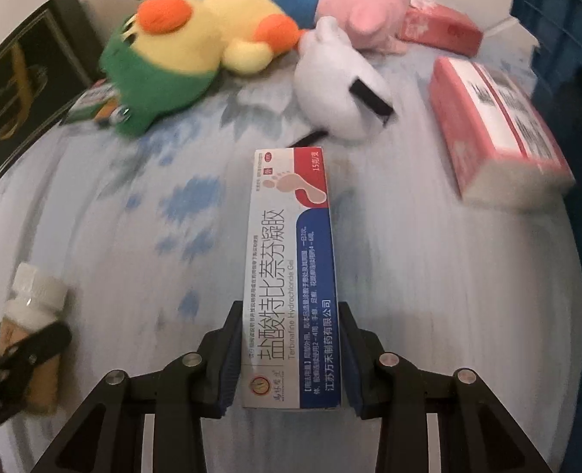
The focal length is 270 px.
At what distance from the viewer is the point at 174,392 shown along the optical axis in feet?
0.20

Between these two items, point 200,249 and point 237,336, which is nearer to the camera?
point 237,336

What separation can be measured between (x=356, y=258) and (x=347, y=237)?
0.042 ft

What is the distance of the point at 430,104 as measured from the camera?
18.8 cm

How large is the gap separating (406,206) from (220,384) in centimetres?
13.7

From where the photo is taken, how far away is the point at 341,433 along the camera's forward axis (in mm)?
103

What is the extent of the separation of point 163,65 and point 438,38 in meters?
0.31

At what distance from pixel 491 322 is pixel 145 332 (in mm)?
200

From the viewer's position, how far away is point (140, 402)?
0.198ft

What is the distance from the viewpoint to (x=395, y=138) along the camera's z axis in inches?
6.81

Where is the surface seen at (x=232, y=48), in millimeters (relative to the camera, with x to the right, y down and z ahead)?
(-48, -155, 176)

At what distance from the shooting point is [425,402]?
56 mm

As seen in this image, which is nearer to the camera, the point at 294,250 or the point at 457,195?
the point at 294,250

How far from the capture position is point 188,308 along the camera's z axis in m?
0.14

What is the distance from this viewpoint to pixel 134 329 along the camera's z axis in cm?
13.2

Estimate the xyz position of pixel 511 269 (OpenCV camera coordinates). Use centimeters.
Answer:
(14.1, 2.1, 12.5)

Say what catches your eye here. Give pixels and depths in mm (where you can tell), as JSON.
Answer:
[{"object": "white plush", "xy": [339, 87], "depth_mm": 133}, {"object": "pink pig plush", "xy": [357, 5]}, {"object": "long white-and-blue gel box", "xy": [290, 273], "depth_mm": 112}, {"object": "green-and-yellow duck plush", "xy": [180, 53], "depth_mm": 154}]

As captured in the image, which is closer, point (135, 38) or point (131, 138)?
point (135, 38)
